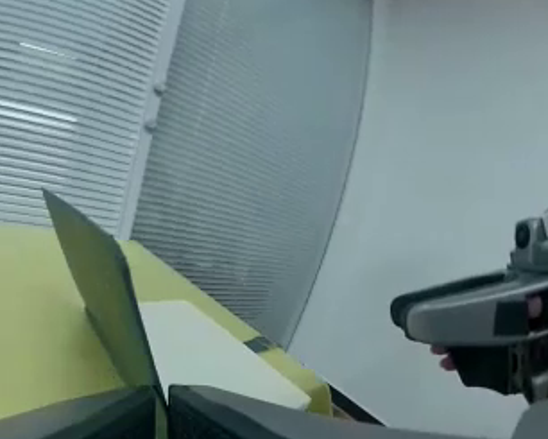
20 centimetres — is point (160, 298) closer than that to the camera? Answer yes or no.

No.

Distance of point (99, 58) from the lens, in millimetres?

It's about 520 millimetres away.

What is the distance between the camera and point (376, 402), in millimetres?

Point (376, 402) sits about 1332 millimetres away.

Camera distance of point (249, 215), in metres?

The depth is 1.013 metres.

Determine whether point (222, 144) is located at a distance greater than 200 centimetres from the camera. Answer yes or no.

No.

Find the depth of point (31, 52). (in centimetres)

39.4 centimetres from the camera.

